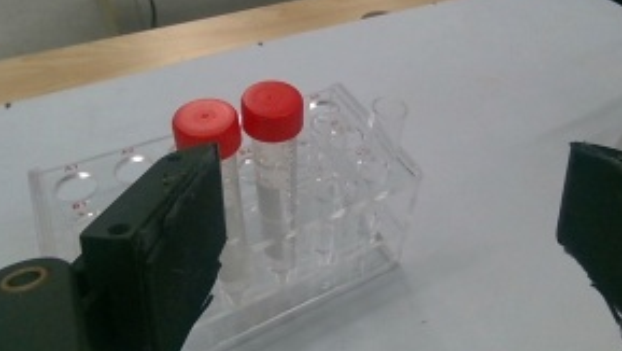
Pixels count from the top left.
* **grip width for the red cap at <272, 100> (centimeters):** 2.0
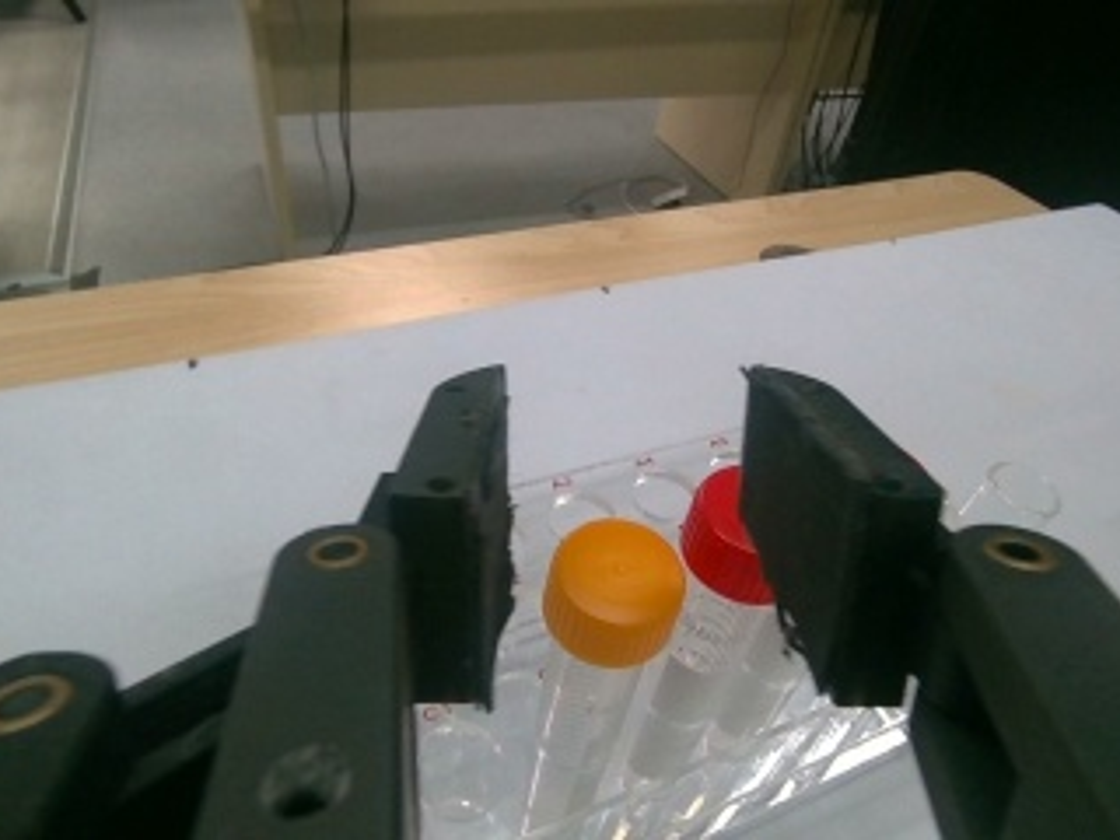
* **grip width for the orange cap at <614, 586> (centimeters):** 1.6
